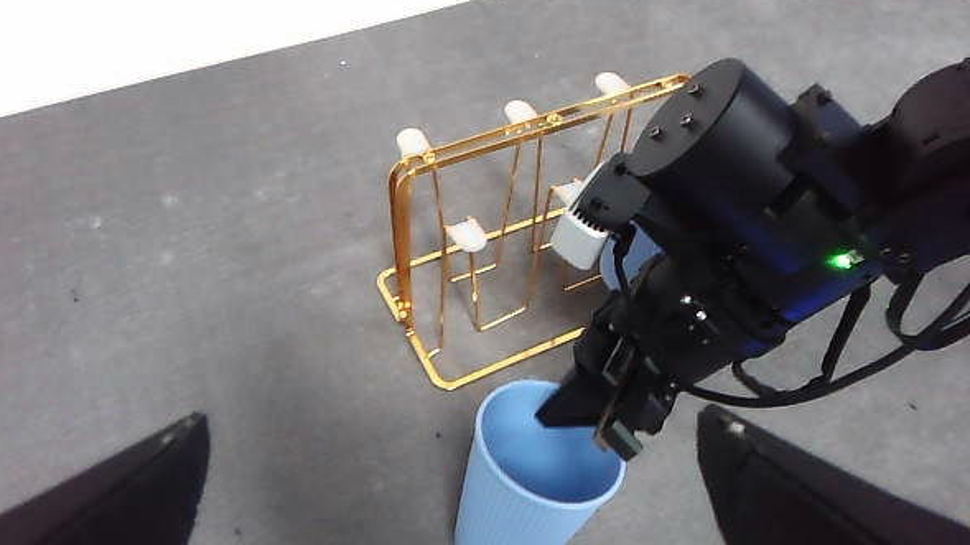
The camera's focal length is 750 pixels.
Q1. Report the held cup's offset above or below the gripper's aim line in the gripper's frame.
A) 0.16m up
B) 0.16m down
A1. B) 0.16m down

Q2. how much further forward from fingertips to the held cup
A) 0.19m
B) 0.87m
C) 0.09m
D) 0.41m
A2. A) 0.19m

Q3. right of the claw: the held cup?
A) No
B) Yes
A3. B) Yes

